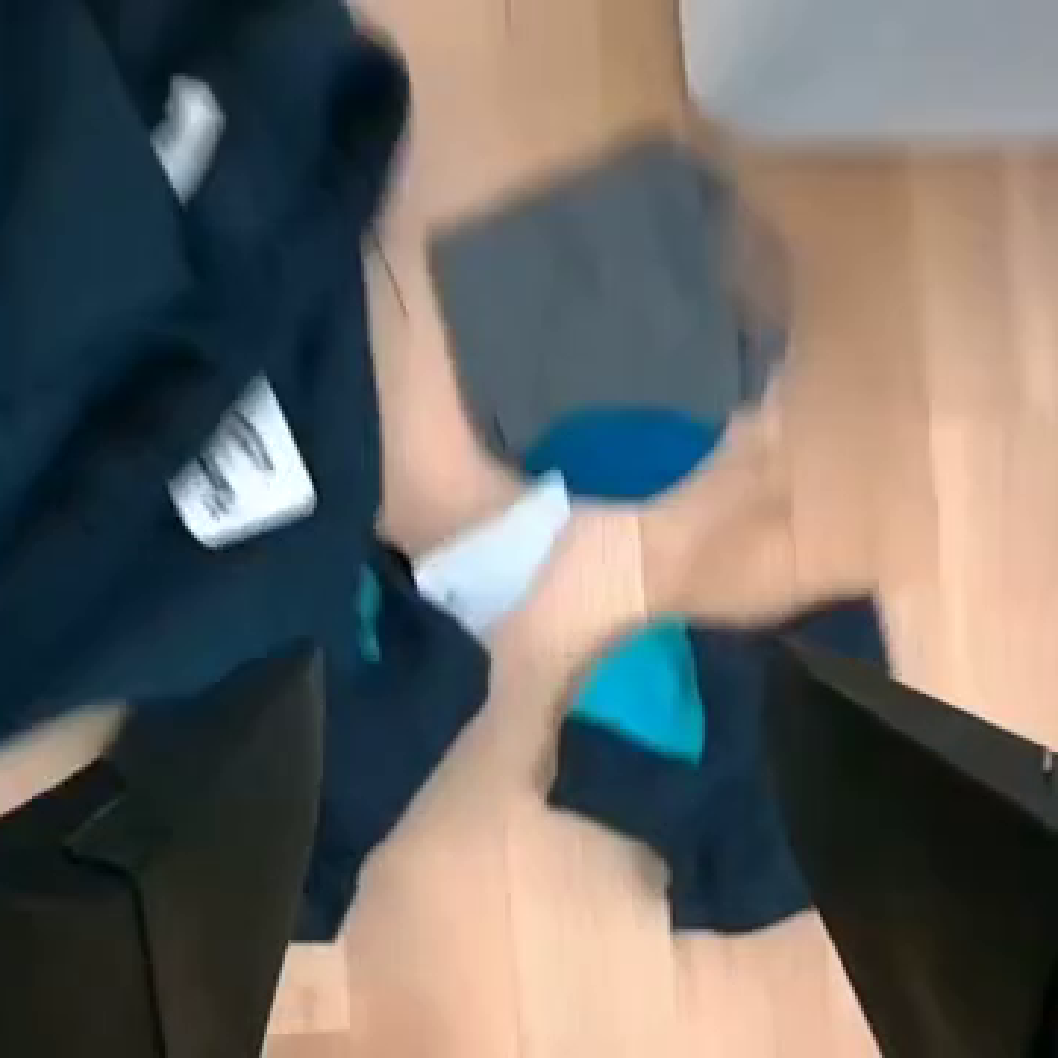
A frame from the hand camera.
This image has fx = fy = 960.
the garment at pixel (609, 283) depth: 11.4 inches
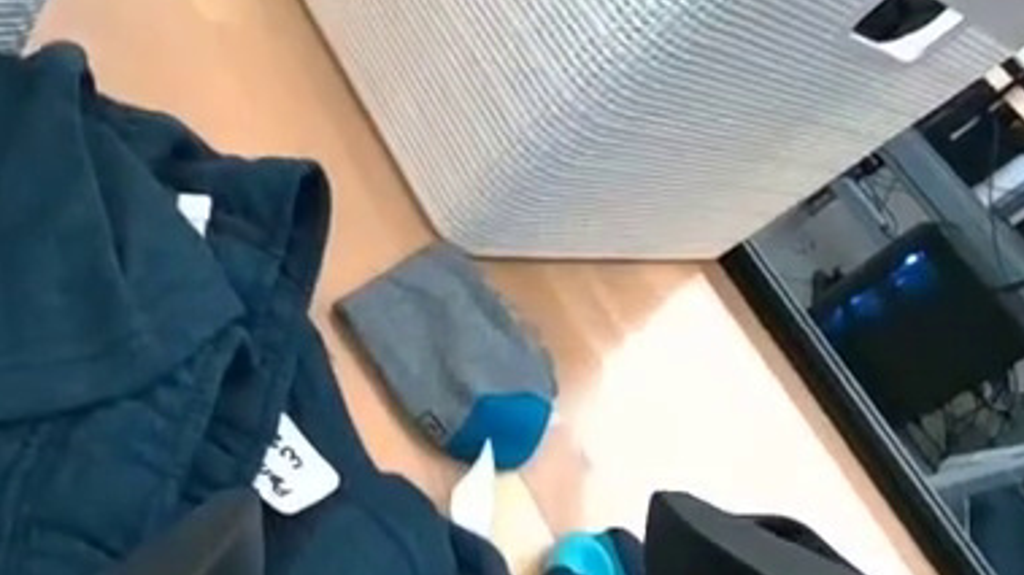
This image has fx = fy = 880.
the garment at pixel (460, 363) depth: 14.4 inches
